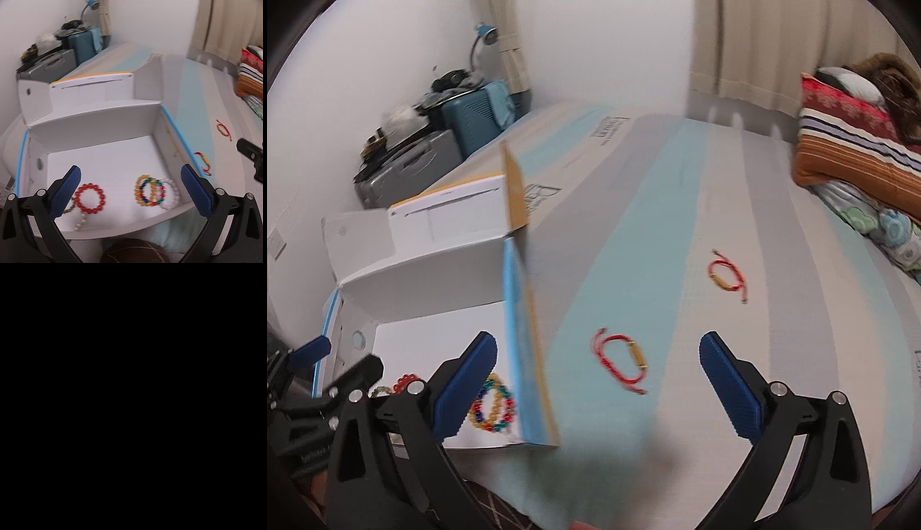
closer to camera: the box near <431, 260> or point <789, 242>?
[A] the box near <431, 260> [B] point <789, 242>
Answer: [A]
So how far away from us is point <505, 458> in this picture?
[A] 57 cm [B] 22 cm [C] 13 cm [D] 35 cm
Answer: [B]
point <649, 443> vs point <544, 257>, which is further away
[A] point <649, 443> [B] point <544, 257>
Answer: [B]
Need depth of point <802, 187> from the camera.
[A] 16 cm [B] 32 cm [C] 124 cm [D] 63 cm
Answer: [D]
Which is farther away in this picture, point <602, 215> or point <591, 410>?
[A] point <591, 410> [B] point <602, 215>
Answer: [B]
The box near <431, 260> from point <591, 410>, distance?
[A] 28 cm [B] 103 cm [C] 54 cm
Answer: [A]
